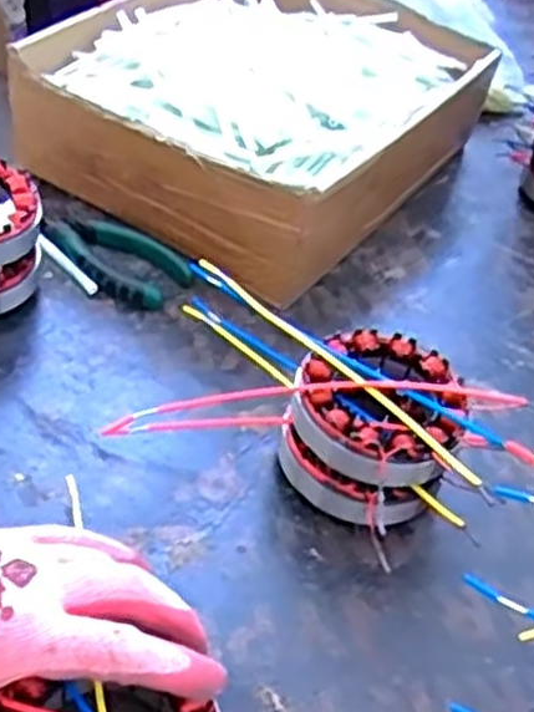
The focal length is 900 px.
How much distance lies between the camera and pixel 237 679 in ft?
1.28

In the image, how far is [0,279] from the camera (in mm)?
503

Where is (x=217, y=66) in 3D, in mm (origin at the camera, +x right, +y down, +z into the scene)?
(-33, -192, 596)

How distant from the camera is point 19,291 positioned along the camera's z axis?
519mm

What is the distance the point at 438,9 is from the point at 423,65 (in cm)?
4.4

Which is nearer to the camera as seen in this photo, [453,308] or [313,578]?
[313,578]

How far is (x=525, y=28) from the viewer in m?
1.01

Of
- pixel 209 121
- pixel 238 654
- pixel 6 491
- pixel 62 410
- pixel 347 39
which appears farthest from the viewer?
pixel 347 39

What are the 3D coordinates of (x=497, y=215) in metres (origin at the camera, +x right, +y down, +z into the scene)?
(0.179, -0.109, 0.703)

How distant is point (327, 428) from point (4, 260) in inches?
8.15

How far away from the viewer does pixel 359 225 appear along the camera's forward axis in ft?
2.03

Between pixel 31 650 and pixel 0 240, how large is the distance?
0.25m

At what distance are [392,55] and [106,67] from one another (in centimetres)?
24.5

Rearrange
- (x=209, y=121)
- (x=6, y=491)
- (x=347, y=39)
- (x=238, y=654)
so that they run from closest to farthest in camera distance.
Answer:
1. (x=238, y=654)
2. (x=6, y=491)
3. (x=209, y=121)
4. (x=347, y=39)

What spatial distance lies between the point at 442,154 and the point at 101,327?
1.084 feet

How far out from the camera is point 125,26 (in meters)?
0.62

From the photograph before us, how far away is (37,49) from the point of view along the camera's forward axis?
60.1 centimetres

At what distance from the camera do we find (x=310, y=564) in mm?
439

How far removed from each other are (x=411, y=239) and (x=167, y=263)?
18.6cm

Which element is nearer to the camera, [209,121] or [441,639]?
[441,639]

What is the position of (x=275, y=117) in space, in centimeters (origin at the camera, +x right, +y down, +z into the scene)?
(0.5, -15.2, 57.1)

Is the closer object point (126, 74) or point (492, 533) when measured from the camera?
point (492, 533)

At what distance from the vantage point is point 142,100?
0.59 m
